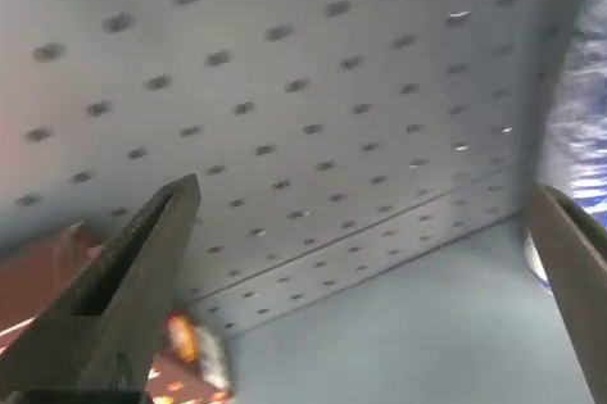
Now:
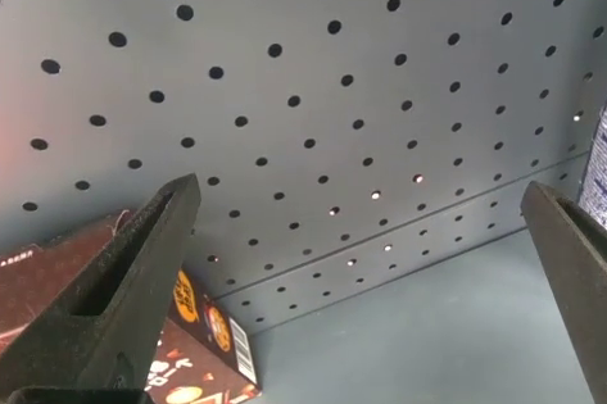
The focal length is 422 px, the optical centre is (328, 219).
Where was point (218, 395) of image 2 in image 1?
[188, 403]
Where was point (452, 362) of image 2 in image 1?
[420, 361]
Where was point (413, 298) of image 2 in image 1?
[383, 298]
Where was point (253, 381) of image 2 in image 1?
[222, 388]
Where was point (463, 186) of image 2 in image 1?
[426, 186]
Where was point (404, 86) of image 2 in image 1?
[357, 91]
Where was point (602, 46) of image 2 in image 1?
[552, 46]
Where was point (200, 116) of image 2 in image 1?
[149, 127]
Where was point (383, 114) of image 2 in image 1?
[337, 119]
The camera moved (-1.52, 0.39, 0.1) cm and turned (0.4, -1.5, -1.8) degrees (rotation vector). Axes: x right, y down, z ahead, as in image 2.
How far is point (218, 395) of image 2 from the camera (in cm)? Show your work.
Same point in image 1: (188, 403)
Lens distortion: small
Corrected for the turn = (188, 403) rotated by (-0.4, 1.5, 1.8) degrees = (194, 401)
Disparity in x = 194 - 218 = -24 px
Pixels from centre = 194 - 328 = -134 px
Depth = (focal length * move right - pixels from centre * move ahead) / disparity = (422 * (-1.52) - (-134) * 0.1) / (-24) = (-641.44 - (-13.4)) / (-24) = -628.04 / (-24) = 26.2 cm
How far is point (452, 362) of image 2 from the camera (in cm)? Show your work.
Same point in image 1: (420, 361)
Lens distortion: small
Corrected for the turn = (420, 361) rotated by (-0.4, 1.5, 1.8) degrees = (427, 368)
Disparity in x = 427 - 452 = -25 px
Pixels from centre = 427 - 328 = 99 px
Depth = (focal length * move right - pixels from centre * move ahead) / disparity = (422 * (-1.52) - 99 * 0.1) / (-25) = (-641.44 - 9.9) / (-25) = -651.34 / (-25) = 26.1 cm
